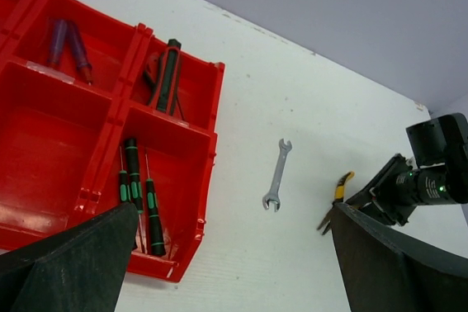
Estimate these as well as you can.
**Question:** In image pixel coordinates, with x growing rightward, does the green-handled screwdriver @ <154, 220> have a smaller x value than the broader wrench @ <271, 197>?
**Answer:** yes

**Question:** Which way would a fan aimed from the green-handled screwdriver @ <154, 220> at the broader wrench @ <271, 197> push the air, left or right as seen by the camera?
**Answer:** right

